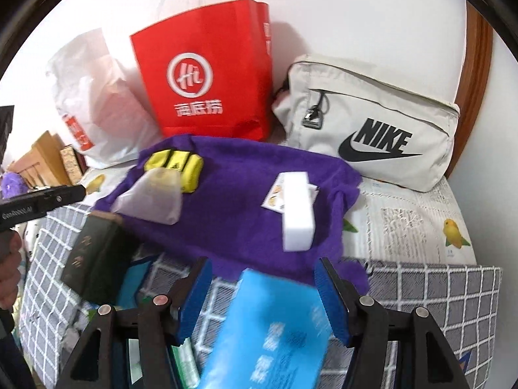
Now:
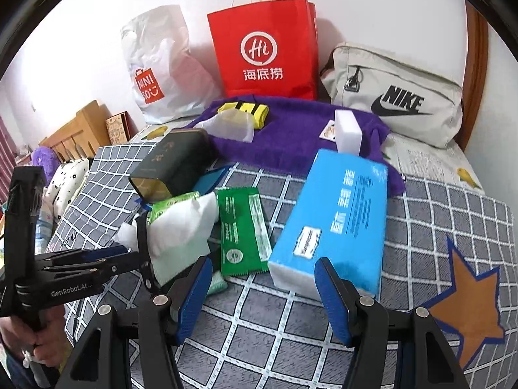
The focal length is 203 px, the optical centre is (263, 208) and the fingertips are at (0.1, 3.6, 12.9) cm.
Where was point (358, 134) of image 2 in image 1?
[308, 229]
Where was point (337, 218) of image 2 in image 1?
out of view
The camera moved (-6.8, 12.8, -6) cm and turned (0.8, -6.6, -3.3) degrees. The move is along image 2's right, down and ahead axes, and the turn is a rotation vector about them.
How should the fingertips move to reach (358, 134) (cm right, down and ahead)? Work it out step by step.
Same point in image 1: (308, 229)
Lens distortion: too large to triangulate
Estimated depth ≈ 24.5 cm
Right of the camera ≈ 13.2 cm
Down from the camera ≈ -10.2 cm
Offset = (right, down, depth) - fingertips = (13.2, -10.2, 24.5) - (0.1, 3.6, 12.9) = (13.1, -13.8, 11.6) cm
Between the fingers? no
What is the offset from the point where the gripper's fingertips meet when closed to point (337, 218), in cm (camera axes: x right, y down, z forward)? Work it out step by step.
Same point in image 1: out of view, so can't triangulate
Estimated depth ≈ 15.9 cm
Right of the camera ≈ 6.1 cm
Down from the camera ≈ 0.8 cm
Offset = (right, down, depth) - fingertips = (6.1, 0.8, 15.9) - (0.1, 3.6, 12.9) = (6.0, -2.8, 3.0) cm
Between the fingers? no
